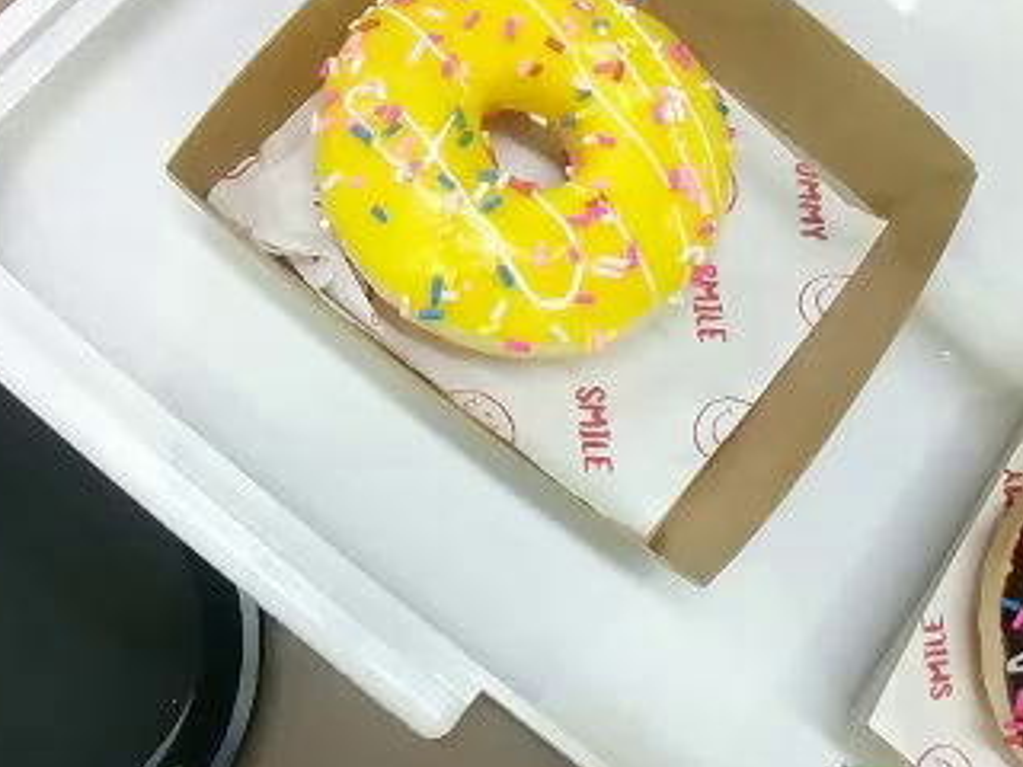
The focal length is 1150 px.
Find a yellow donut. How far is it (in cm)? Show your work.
Location: (509, 266)
Edge pixels: (318, 154), (730, 154)
Size in pixels = 730 − 318 = 412 px
Actual size ≈ 9.0 cm
Distance from the camera = focal length × actual size ÷ size in pixels = 1150 × 9.0 ÷ 412 = 25.1 cm
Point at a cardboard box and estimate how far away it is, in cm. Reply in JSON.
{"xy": [759, 43], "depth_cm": 26.6}
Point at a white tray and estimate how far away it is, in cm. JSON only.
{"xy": [49, 244], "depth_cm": 24.5}
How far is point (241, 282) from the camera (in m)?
0.254
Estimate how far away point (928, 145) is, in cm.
25.7
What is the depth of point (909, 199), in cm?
26.7
